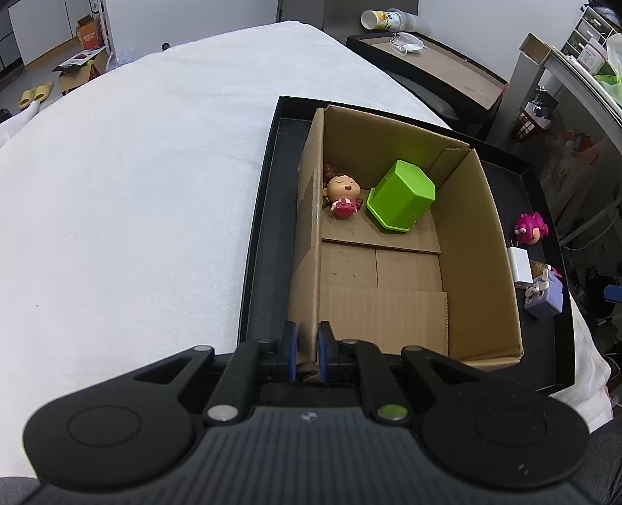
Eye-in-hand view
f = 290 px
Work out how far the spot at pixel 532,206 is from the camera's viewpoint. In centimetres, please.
33.6 cm

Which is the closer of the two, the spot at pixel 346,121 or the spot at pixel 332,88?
The spot at pixel 346,121

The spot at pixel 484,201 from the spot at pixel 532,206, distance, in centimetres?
23.6 cm

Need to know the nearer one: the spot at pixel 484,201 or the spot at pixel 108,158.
The spot at pixel 484,201

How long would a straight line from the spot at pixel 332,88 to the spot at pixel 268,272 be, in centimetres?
30.7 cm

